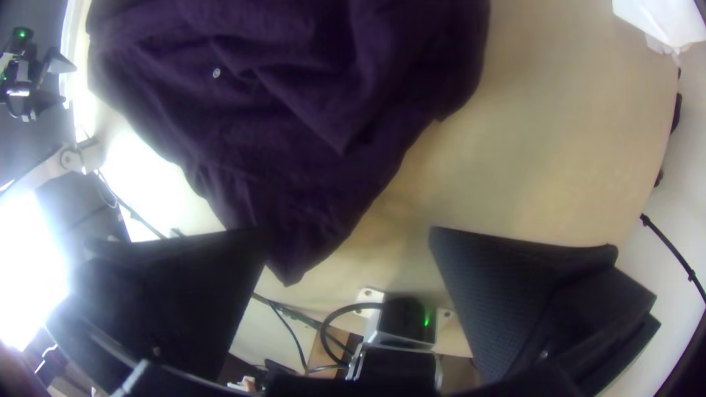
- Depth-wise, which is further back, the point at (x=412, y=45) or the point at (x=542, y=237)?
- The point at (x=542, y=237) is farther.
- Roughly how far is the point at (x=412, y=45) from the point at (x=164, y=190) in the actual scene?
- approx 37.2 cm
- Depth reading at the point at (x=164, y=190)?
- 30.0 cm or so.
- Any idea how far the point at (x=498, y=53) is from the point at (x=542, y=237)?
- The distance is about 17.8 cm.
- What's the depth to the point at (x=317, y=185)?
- Roughly 20.2 cm from the viewpoint.
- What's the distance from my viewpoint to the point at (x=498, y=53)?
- The point at (x=498, y=53) sits about 15.4 cm away.
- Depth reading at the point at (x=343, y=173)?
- It's roughly 19.6 cm from the lens.
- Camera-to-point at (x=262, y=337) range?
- Maybe 38.6 cm.
